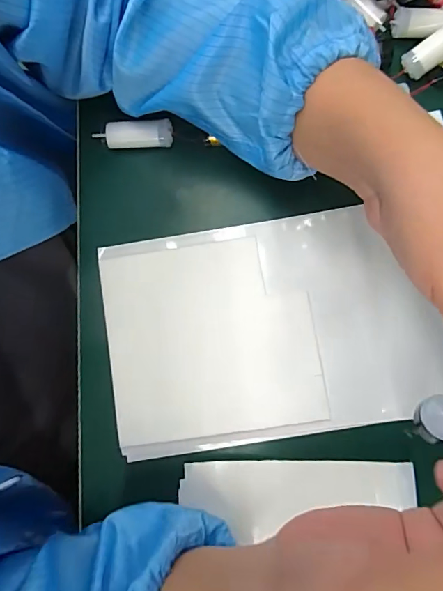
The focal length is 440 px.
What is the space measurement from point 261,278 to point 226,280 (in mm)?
26

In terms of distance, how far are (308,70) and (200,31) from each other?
68 mm

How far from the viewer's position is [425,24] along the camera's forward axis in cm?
30.7

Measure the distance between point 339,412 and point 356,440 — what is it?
0.067 feet

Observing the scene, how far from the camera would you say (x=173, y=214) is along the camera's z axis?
33.5 cm

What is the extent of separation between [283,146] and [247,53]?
5.2 centimetres

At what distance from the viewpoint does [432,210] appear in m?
0.178

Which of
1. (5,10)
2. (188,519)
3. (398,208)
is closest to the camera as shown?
(398,208)

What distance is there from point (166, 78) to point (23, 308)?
17.8cm

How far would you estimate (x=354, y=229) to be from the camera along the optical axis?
0.321m

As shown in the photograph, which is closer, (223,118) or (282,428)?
(223,118)

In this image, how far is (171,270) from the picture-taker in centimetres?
33.2

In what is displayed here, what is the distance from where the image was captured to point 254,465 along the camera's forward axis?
31.6 centimetres

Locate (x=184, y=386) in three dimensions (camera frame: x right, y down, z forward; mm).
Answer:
(-26, 62, 328)

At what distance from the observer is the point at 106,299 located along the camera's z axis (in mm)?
335

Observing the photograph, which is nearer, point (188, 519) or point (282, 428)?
point (188, 519)

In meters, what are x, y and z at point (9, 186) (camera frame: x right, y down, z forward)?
(-0.116, -0.062, 0.238)

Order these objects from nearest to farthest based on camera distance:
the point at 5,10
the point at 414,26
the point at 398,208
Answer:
the point at 398,208 → the point at 5,10 → the point at 414,26

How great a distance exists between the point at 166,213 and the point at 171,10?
0.467 ft

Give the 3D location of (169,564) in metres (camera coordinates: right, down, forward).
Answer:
(-0.027, 0.140, 0.256)

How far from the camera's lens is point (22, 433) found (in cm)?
36.3

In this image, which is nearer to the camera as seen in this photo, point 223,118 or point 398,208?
point 398,208

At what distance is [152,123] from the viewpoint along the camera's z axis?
321mm
